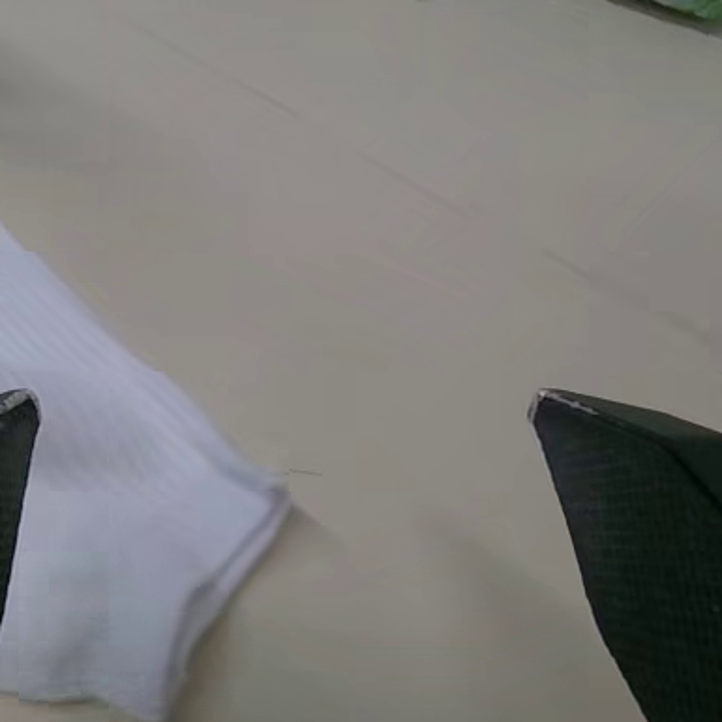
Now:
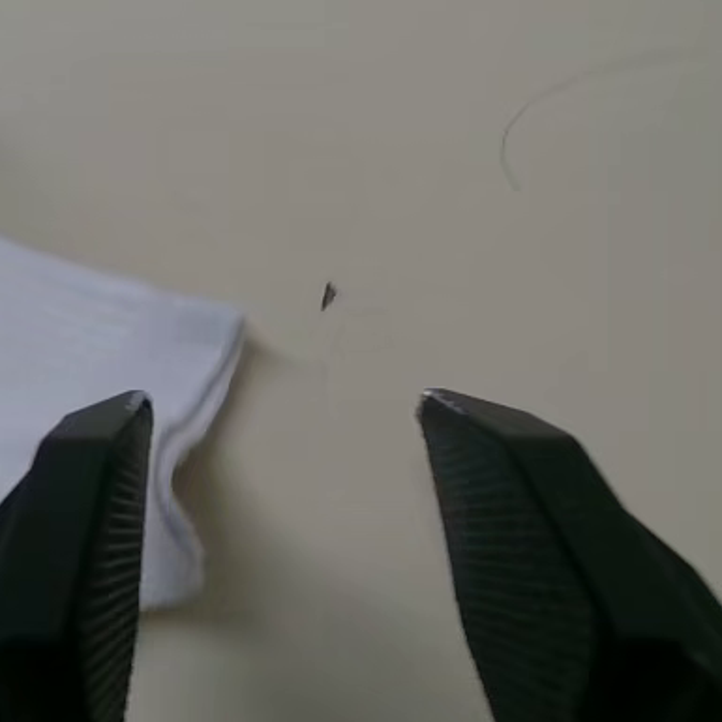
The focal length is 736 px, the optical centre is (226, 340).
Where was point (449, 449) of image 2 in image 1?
on the gripper
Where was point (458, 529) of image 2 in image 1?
on the gripper
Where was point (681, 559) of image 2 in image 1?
on the gripper
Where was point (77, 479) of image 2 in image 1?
on the gripper
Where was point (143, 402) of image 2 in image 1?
on the gripper
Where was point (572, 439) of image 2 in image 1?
on the gripper
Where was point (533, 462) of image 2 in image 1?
on the gripper
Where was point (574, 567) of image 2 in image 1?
on the gripper
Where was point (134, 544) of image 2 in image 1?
on the gripper
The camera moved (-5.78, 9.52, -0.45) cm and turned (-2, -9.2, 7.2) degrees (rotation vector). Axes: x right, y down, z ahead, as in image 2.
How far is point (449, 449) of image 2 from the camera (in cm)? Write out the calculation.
Same point in image 1: it moves with the camera, so can't triangulate
Depth ≈ 8.9 cm
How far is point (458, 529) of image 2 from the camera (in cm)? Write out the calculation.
Same point in image 1: it moves with the camera, so can't triangulate
Depth ≈ 8.4 cm
